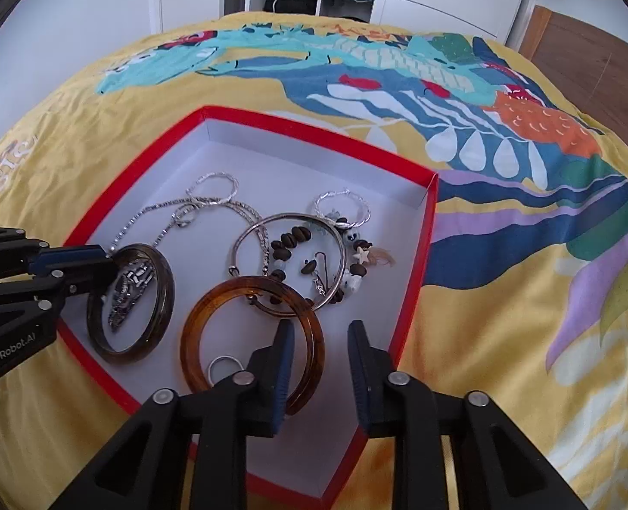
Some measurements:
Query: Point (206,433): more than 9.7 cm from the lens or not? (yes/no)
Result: No
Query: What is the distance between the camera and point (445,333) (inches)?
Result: ~5.5 in
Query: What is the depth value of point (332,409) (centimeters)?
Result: ~11.8 cm
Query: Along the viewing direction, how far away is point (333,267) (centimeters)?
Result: ~15.8 cm
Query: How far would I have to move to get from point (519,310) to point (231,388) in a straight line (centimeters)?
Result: ~16.7 cm
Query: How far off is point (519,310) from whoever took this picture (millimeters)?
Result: ~130 mm
